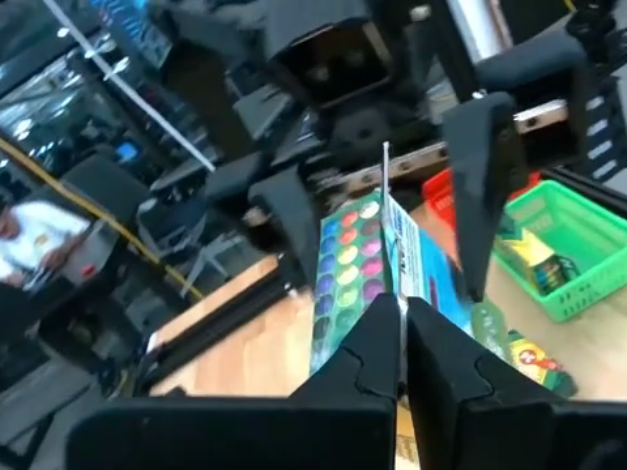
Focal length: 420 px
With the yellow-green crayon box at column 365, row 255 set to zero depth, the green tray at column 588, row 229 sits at 323 millimeters.
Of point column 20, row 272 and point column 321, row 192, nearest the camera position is point column 321, row 192.
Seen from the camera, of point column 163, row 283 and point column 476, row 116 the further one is point column 163, row 283.
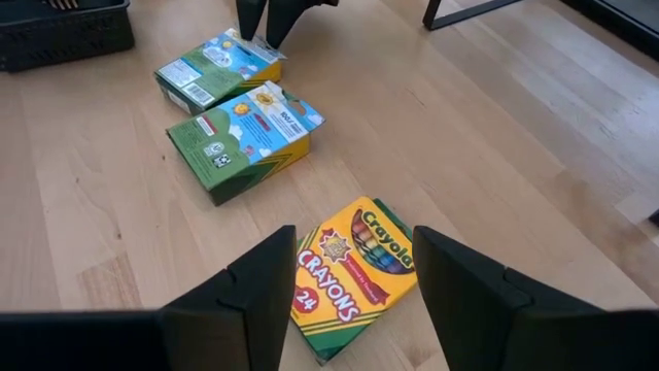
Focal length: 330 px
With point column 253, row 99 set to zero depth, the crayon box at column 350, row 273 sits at -71 millimeters.
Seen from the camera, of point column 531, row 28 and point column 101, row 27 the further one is point column 531, row 28.
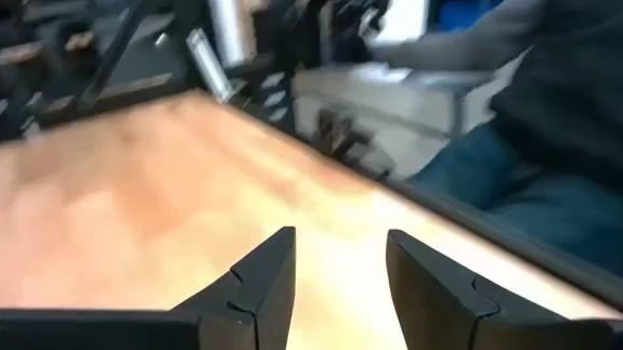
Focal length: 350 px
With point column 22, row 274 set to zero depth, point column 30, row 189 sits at 106 millimeters.
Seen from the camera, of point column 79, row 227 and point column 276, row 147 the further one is point column 276, row 147.
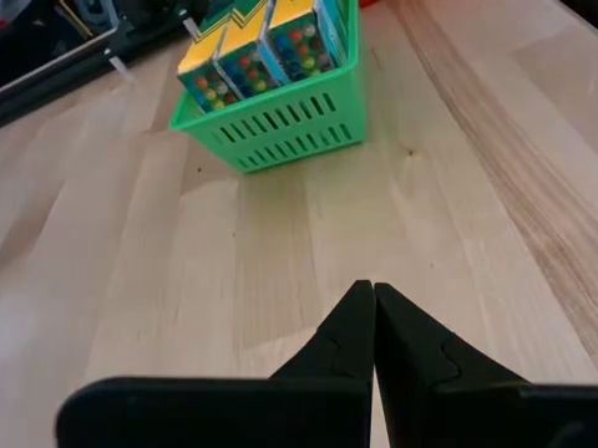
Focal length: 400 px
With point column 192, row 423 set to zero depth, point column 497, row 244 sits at 128 millimeters.
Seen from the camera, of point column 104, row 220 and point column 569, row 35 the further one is point column 104, row 220.
